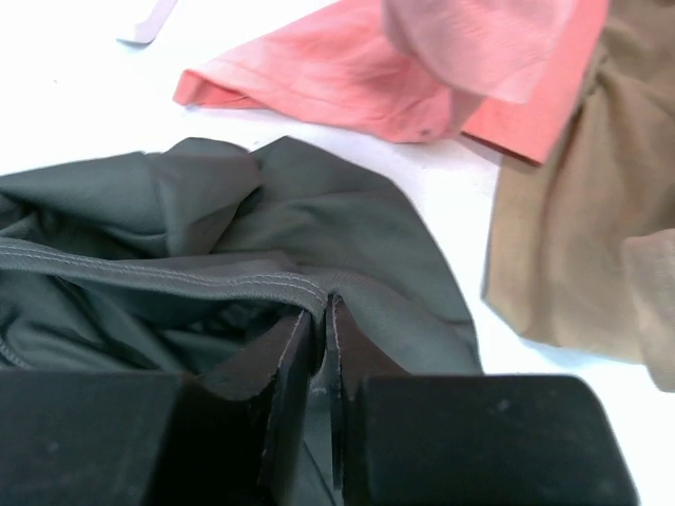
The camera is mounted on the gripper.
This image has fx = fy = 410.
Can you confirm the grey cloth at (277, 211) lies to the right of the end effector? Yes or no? no
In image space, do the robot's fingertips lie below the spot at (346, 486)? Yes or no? no
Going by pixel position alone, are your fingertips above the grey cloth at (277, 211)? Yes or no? no
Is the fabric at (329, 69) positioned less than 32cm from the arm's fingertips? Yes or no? yes
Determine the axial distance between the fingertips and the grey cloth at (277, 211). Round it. approx. 12cm
